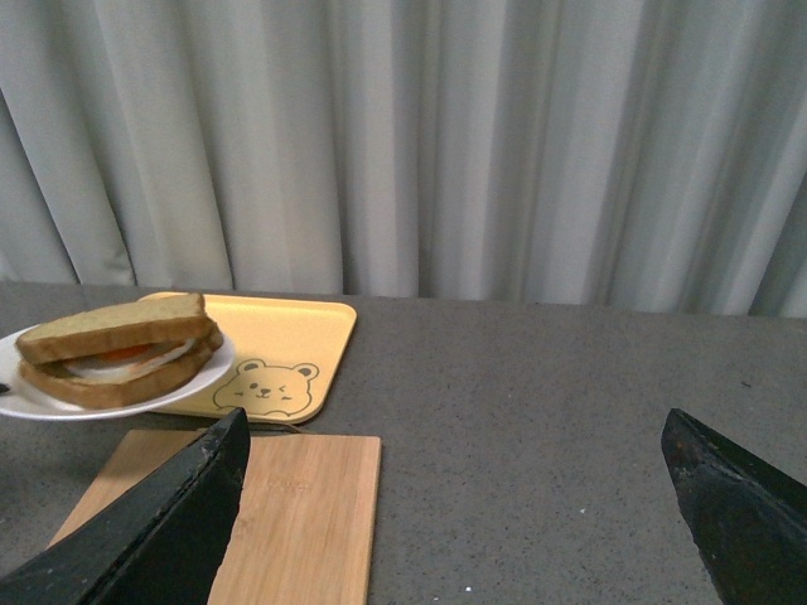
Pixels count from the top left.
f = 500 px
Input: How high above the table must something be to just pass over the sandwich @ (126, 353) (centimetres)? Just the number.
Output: 13.7
